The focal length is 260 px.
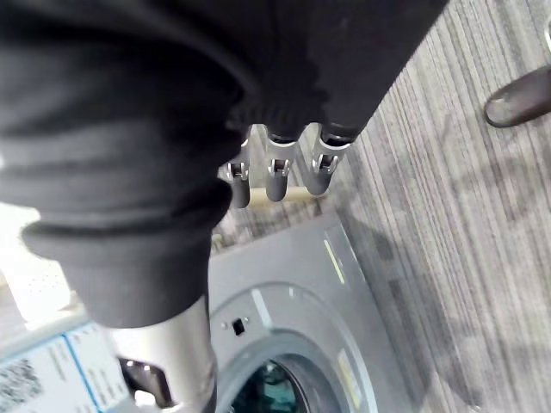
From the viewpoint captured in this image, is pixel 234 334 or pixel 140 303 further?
pixel 234 334

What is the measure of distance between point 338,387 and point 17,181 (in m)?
0.511

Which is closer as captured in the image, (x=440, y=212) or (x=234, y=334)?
(x=234, y=334)

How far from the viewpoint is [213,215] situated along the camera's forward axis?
0.204 ft

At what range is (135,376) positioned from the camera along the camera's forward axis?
0.069 m

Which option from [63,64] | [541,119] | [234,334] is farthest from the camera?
[541,119]

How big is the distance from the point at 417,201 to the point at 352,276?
0.214 meters

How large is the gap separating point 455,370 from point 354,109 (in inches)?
29.59

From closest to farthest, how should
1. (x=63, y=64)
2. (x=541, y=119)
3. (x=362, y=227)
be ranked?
(x=63, y=64)
(x=541, y=119)
(x=362, y=227)

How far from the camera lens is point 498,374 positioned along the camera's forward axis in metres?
0.542

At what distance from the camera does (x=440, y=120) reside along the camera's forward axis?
1.675 feet

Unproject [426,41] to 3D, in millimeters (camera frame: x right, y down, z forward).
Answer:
(302, -335, 494)

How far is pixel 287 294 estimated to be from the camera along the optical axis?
0.398 m

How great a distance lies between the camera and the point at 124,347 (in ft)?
0.215

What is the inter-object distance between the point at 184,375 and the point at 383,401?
0.591 metres

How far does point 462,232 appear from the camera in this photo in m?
0.528

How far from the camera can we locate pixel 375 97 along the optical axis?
0.075m

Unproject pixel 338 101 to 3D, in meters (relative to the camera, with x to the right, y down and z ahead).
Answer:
(0.019, -0.032, 0.073)

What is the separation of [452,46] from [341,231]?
41.6 cm

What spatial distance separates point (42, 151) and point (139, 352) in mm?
52

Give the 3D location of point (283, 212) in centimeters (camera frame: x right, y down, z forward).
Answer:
(4.3, -1.3, 75.3)

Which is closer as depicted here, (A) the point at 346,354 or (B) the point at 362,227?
(A) the point at 346,354

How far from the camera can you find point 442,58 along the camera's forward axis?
48.8cm
